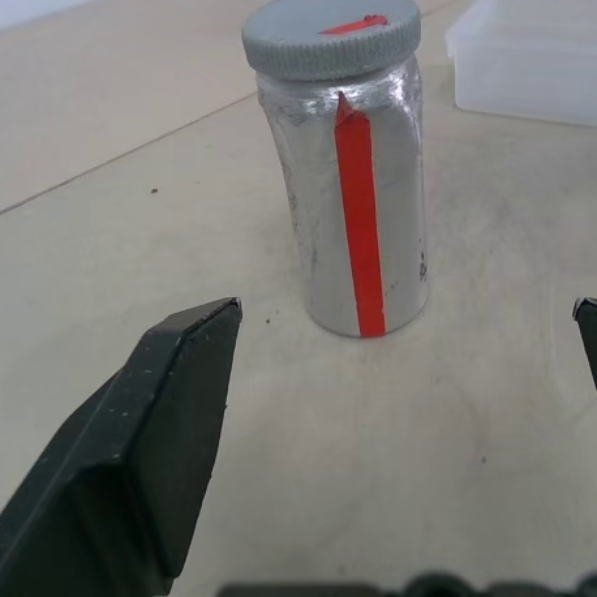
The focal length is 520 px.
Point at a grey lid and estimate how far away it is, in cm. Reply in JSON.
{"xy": [287, 43], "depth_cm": 13.1}
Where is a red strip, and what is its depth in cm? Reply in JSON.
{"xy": [353, 144], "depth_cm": 14.4}
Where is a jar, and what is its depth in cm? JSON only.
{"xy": [327, 50], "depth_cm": 12.9}
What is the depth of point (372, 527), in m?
0.141
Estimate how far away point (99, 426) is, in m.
0.062
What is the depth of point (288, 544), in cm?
13.8
